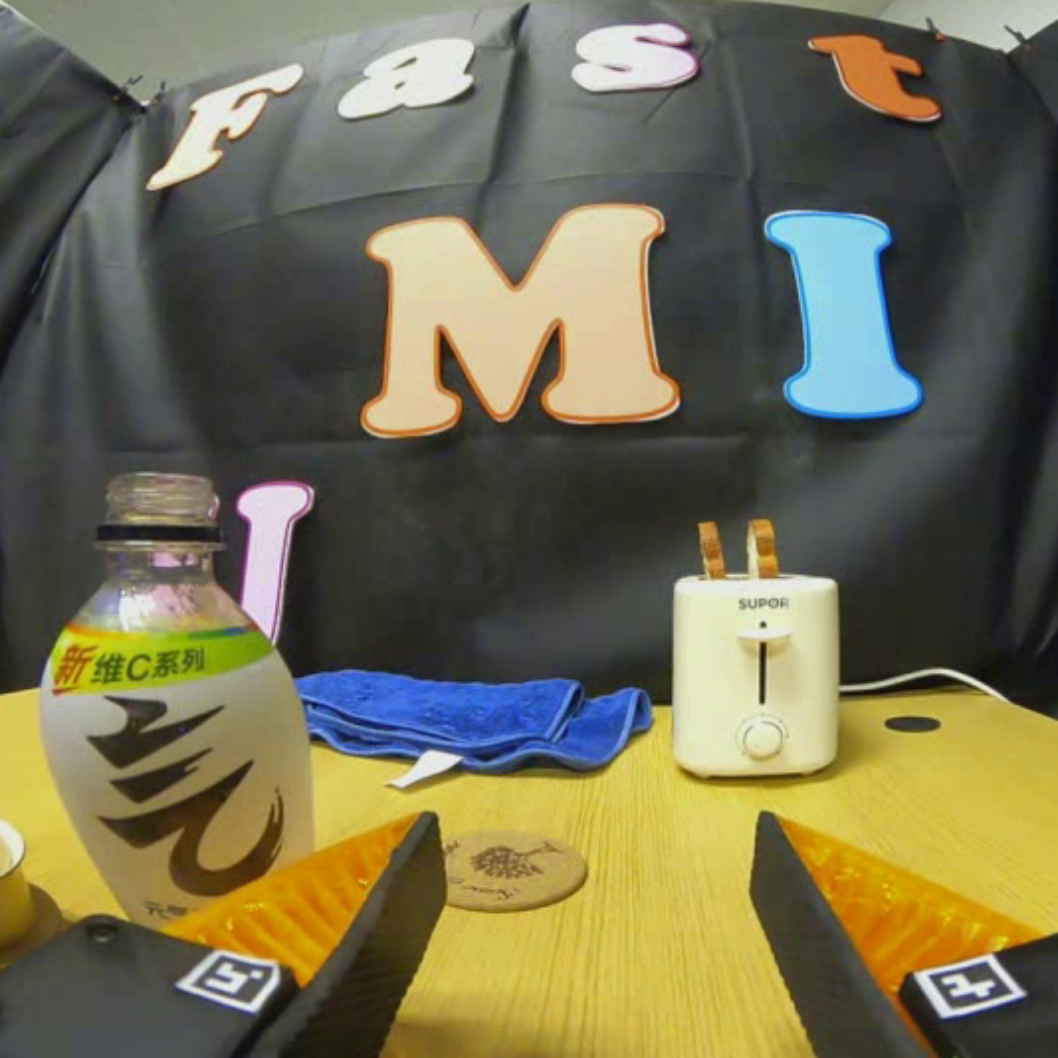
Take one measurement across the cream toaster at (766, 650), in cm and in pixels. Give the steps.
Actual size ≈ 9.8 cm
Edge pixels: (672, 650), (841, 650)
Size in the image = 841 - 672 = 169 px
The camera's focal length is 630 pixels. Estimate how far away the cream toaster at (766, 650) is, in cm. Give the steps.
Distance = focal length × actual size / size in the image = 630 × 9.8 / 169 = 36.5 cm
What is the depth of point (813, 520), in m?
0.553
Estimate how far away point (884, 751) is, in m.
0.404
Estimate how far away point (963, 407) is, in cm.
53.3
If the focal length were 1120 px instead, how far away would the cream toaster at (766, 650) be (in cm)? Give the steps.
Distance = focal length × actual size / size in the image = 1120 × 9.8 / 169 = 64.9 cm
